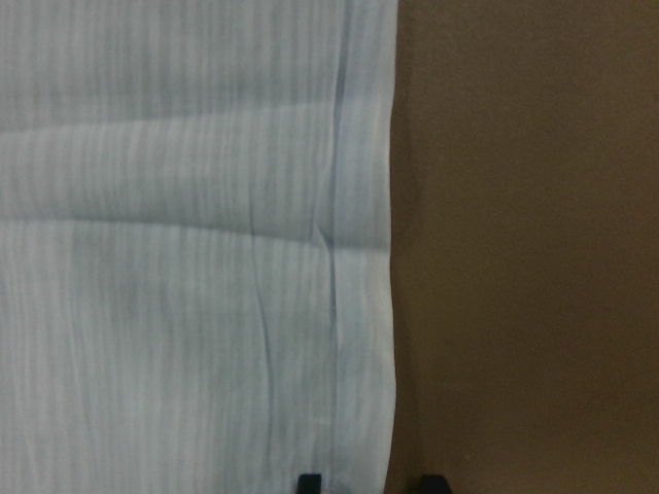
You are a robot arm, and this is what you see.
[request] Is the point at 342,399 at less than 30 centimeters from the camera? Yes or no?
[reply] Yes.
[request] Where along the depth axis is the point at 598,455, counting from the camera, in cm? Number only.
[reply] 15.5
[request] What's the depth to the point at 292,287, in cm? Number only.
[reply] 14.9
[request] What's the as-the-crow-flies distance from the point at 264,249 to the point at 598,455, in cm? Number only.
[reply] 12.8
